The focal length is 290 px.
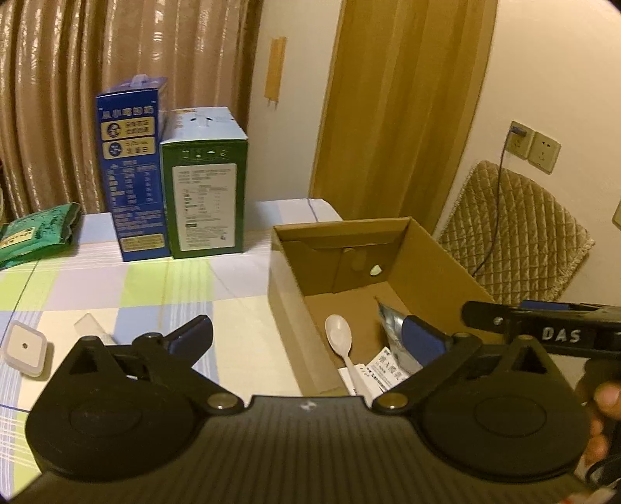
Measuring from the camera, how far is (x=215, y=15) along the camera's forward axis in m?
0.909

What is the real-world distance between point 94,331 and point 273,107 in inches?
33.91

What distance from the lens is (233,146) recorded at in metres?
0.379

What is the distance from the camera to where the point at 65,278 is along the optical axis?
1.185ft

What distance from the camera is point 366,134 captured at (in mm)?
643

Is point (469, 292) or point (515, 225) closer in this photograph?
point (469, 292)

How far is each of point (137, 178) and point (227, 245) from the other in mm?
189

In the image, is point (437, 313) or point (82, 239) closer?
point (437, 313)

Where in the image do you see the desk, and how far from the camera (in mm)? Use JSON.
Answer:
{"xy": [155, 287], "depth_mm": 399}

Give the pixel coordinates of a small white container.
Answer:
(25,349)

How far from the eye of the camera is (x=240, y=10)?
918mm

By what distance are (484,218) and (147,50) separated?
4.779 feet

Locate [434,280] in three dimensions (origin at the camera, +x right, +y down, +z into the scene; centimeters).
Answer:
(17.7, 4.5, 37.8)

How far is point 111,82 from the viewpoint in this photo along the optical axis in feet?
2.950

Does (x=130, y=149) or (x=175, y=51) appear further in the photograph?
(x=175, y=51)

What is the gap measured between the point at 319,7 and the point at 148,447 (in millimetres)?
793

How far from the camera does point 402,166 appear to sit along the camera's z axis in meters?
0.746

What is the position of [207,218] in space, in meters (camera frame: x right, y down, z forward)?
(-0.157, -0.046, 0.432)

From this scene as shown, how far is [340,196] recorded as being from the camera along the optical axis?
725 millimetres
